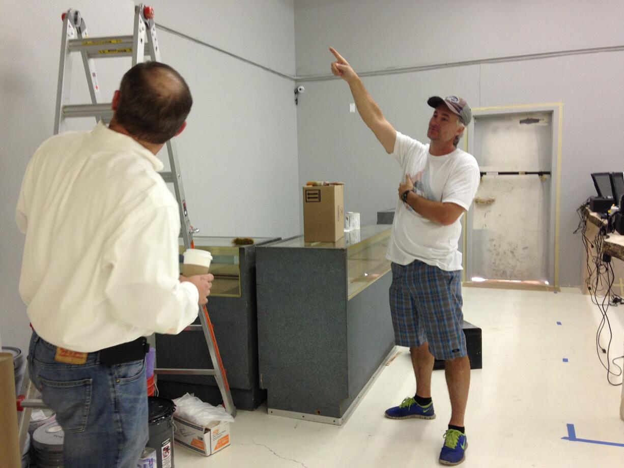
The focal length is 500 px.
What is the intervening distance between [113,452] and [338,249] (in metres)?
1.49

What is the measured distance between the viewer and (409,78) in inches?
243

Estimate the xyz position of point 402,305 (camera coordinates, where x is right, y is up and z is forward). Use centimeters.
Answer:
(44, -35, 244)

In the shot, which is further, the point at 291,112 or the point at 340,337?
the point at 291,112

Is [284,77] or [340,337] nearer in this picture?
[340,337]

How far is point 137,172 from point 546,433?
7.66ft

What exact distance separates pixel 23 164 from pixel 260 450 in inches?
69.5

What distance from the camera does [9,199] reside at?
2352mm

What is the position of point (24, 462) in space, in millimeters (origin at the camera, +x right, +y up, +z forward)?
(-1165, -924, 2025)

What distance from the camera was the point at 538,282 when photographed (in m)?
5.93

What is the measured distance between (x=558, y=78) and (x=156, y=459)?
5.57 metres

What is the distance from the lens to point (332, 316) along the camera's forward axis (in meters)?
2.54

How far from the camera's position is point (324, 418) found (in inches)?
103

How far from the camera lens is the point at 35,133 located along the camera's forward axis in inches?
95.8

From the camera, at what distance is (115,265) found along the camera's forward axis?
42.5 inches

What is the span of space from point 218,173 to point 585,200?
4.02m

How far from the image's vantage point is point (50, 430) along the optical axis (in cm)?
207

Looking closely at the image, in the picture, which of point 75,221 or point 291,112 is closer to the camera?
point 75,221

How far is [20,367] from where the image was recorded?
7.29 feet

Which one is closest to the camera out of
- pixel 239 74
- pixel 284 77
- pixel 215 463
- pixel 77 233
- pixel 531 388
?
pixel 77 233

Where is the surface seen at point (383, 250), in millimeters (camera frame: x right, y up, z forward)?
(498, -115, 3486)

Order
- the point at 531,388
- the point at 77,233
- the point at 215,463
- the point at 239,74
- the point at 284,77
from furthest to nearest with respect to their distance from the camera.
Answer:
the point at 284,77, the point at 239,74, the point at 531,388, the point at 215,463, the point at 77,233

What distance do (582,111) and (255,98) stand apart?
363 centimetres
